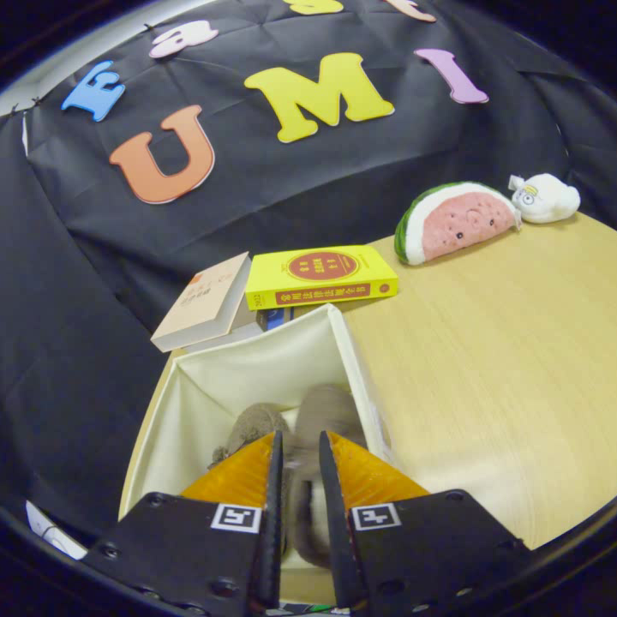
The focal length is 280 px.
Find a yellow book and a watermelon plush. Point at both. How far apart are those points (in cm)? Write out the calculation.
Yellow book: pixel (320, 276), depth ~ 48.8 cm
Watermelon plush: pixel (458, 221), depth ~ 45.6 cm
Offset in the image plane ~ 30.2 cm
Depth offset = 48.8 - 45.6 = 3.2 cm
Straight-line distance = sqrt(offset in the image plane**2 + depth offset**2) = sqrt(30.2**2 + 3.2**2) = 30.4 cm
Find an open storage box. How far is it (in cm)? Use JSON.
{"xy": [199, 403], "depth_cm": 28.6}
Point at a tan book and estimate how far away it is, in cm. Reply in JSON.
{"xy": [202, 302], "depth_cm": 52.2}
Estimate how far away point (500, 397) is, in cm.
24.9
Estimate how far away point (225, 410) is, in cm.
32.0
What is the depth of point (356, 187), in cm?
70.1
